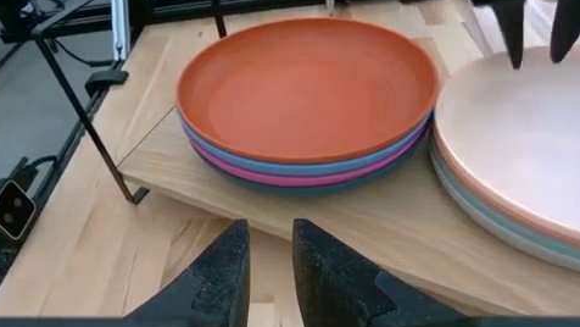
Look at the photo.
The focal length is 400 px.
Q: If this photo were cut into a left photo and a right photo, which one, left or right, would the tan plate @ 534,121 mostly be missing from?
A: Left
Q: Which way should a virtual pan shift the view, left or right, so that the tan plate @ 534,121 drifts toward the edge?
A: Left
